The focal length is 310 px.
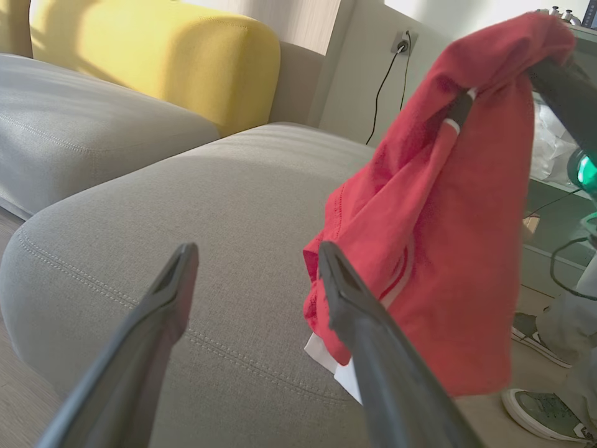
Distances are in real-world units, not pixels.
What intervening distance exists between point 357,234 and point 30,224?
45.1cm

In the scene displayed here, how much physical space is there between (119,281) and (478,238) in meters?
0.347

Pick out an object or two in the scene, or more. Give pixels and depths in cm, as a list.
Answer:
- seat (168,206): 44.0 cm

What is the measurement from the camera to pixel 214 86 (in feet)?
3.265

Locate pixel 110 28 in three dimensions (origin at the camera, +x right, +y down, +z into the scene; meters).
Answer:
(-0.702, -0.732, 1.035)

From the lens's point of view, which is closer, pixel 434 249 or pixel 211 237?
pixel 434 249

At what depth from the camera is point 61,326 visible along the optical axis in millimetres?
338

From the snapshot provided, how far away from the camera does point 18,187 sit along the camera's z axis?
2.176 ft

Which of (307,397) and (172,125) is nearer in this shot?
(307,397)

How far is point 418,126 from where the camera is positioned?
155 mm

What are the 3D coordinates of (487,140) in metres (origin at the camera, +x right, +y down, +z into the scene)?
(0.091, -0.040, 0.155)

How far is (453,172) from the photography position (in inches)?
6.33

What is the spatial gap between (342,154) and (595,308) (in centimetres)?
73.5

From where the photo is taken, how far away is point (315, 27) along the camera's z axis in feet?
3.663

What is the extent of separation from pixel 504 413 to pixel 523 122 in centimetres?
87.5

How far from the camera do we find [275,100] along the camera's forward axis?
1.252 metres

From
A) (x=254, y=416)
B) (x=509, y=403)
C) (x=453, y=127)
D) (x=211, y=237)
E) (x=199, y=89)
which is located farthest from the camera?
(x=199, y=89)

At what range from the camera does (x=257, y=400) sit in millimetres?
299
